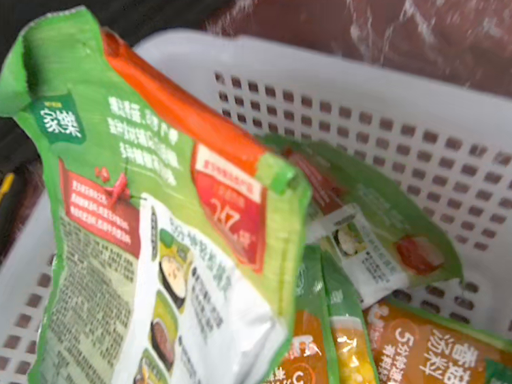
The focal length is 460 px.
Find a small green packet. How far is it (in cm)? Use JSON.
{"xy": [393, 252], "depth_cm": 26.2}
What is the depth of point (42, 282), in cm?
24.1
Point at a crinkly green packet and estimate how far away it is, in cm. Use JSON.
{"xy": [176, 203], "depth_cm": 11.0}
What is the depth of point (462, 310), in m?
0.26
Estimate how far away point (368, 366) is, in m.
0.23
